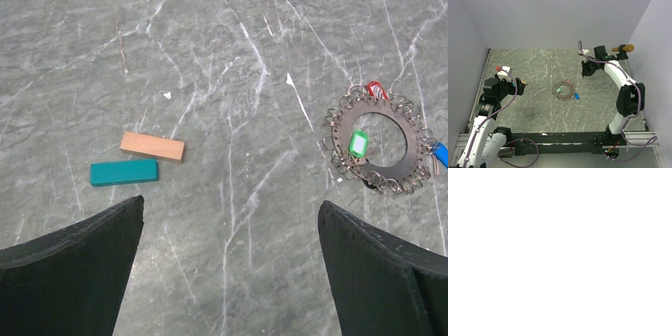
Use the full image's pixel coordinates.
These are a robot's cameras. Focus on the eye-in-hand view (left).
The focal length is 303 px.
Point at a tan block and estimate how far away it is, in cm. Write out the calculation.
Pixel: (152, 147)
Endpoints: (120, 140), (184, 152)
Span in pixels = sqrt((184 - 120)^2 + (152 - 140)^2) = 65 px
Physical span: about 7.9 cm
Distance = focal length * physical span / span in pixels = 303 * 7.9 / 65 = 36.8 cm
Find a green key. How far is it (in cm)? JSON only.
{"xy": [358, 145], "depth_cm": 41.6}
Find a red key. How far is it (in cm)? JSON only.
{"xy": [376, 88], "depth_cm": 45.7}
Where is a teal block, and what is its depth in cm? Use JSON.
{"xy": [124, 172], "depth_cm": 35.9}
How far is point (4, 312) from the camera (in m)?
0.063
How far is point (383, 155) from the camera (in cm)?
42.6
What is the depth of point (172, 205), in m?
0.364
